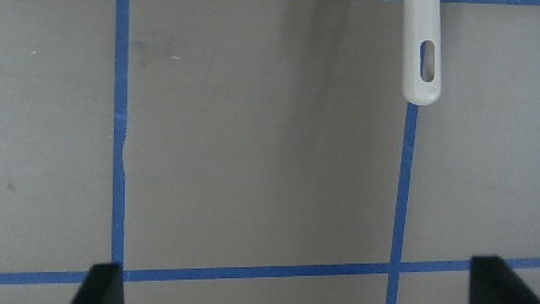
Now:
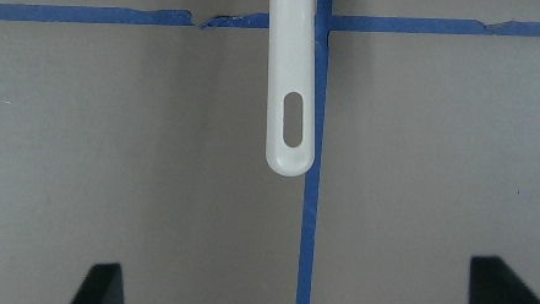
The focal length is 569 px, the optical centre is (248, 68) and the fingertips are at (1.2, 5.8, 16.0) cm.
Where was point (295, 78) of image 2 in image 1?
[429, 30]
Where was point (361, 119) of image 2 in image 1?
[452, 72]
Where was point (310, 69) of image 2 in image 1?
[438, 24]
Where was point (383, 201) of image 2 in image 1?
[466, 141]
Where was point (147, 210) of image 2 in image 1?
[280, 148]
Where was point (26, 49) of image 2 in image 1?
[192, 15]
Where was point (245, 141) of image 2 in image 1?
[360, 90]
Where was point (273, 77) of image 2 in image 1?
[411, 29]
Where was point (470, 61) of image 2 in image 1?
[536, 27]
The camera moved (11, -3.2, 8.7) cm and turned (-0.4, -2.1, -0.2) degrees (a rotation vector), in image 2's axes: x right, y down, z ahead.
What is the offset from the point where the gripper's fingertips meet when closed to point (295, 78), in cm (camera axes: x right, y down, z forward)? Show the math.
Same point in image 1: (429, 30)
Lens distortion: small
Without the rotation = (429, 30) rotated by (0.4, 2.1, 0.2) degrees = (452, 26)
Disparity in x = 452 - 295 = 157 px
Pixels from centre = 452 - 248 = 204 px
Depth = (focal length * move right - pixels from centre * move ahead) / disparity = (569 * 11 - 204 * 8.7) / 157 = (6259 - 1774.8) / 157 = 4484.2 / 157 = 28.6 cm
Right of the camera = (x - centre x) * depth / focal length = (295 - 248) * 28.6 / 569 = 2.4 cm
Down from the camera = (y - centre y) * depth / focal length = (78 - 68) * 28.6 / 569 = 0.5 cm
From the fingertips = (right, down, depth) - fingertips = (2.4, 0.5, 28.6) - (1.2, 5.8, 16.0) = (1.2, -5.3, 12.6) cm
Between the fingers? no
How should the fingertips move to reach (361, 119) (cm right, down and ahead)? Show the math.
Same point in image 1: (452, 72)
Lens distortion: small
Without the rotation = (452, 72) rotated by (0.4, 2.1, 0.2) degrees = (476, 69)
Disparity in x = 476 - 361 = 115 px
Pixels from centre = 476 - 248 = 228 px
Depth = (focal length * move right - pixels from centre * move ahead) / disparity = (569 * 11 - 228 * 8.7) / 115 = (6259 - 1983.6) / 115 = 4275.4 / 115 = 37.2 cm
Right of the camera = (x - centre x) * depth / focal length = (361 - 248) * 37.2 / 569 = 7.4 cm
Down from the camera = (y - centre y) * depth / focal length = (119 - 68) * 37.2 / 569 = 3.3 cm
From the fingertips = (right, down, depth) - fingertips = (7.4, 3.3, 37.2) - (1.2, 5.8, 16.0) = (6.2, -2.5, 21.2) cm
Between the fingers? no
